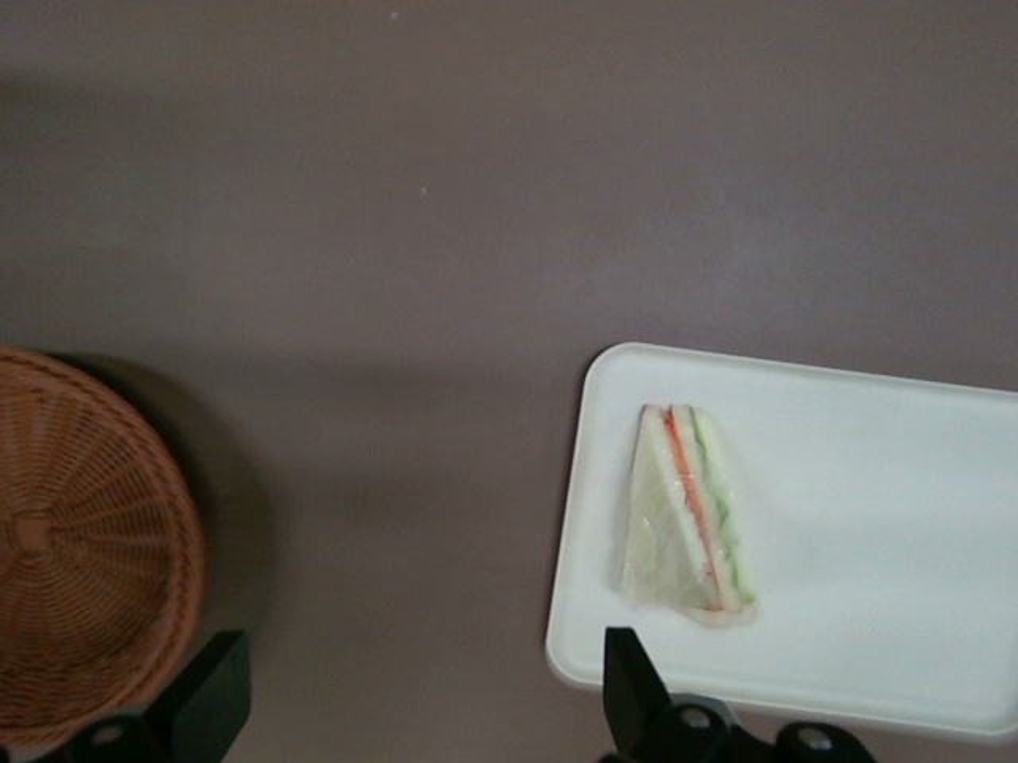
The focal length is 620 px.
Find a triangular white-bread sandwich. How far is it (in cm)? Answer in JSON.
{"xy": [679, 565], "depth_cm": 43.9}
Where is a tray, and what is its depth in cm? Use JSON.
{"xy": [878, 480], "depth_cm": 44.9}
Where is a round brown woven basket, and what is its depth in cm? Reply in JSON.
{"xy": [101, 533], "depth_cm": 45.2}
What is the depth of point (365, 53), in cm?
43.6
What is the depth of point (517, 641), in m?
0.467
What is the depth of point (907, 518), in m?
0.451
